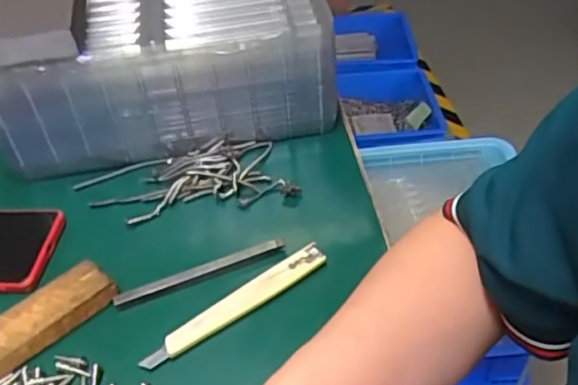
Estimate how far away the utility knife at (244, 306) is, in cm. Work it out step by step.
Edges: (140, 366), (321, 251)
Real size parallel to the image plane ≈ 14.5 cm
Size in the image = sqrt((321 - 140)^2 + (366 - 251)^2) = 214 px
Focal length ≈ 600 px
Distance = focal length * real size / size in the image = 600 * 14.5 / 214 = 40.7 cm
